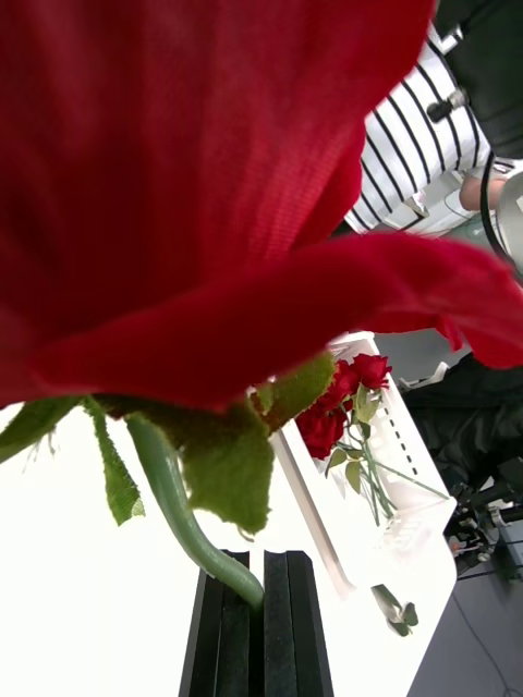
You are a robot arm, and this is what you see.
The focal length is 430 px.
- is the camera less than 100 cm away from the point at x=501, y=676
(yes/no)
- no
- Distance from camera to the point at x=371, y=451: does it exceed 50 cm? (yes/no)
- yes
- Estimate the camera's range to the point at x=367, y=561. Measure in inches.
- around 26.2 in
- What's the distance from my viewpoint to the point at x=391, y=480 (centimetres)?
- around 84.2 cm
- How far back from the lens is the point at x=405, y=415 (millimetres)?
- around 820 mm
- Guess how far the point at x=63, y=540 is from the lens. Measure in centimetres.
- around 39.6 cm
